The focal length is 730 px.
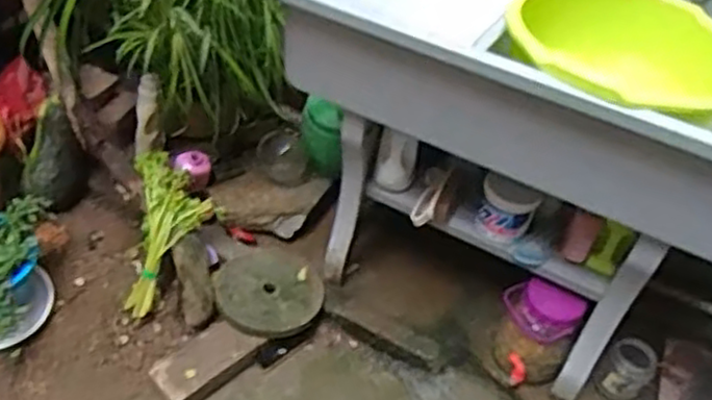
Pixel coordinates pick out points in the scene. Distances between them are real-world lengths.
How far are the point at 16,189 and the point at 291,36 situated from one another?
2.767ft

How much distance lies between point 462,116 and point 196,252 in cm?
71.1

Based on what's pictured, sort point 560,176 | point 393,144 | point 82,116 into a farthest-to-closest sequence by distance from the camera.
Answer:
point 82,116 > point 393,144 > point 560,176

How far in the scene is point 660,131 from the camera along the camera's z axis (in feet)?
3.56

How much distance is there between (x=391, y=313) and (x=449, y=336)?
0.14m

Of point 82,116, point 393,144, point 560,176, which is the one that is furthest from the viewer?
point 82,116

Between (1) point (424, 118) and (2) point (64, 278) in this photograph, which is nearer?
(1) point (424, 118)

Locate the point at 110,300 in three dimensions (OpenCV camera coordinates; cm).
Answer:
(-56.5, 23.3, 164.6)

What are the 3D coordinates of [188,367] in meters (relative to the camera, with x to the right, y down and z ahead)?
(-0.343, 0.343, 1.484)

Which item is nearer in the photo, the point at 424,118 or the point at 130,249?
the point at 424,118

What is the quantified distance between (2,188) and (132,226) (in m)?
0.32

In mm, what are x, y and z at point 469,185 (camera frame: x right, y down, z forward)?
(225, -29, 1495)

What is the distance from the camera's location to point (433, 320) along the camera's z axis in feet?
5.57

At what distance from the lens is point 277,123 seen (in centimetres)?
200.1

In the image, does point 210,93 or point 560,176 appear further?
point 210,93

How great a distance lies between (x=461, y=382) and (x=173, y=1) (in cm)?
99.8

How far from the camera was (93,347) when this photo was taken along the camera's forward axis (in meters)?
1.59

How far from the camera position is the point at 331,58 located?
50.82 inches

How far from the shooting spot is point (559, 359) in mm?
1533

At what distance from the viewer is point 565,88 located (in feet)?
3.63

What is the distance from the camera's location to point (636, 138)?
1.12m

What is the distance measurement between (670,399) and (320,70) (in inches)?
40.14

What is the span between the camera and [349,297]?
1.66 m
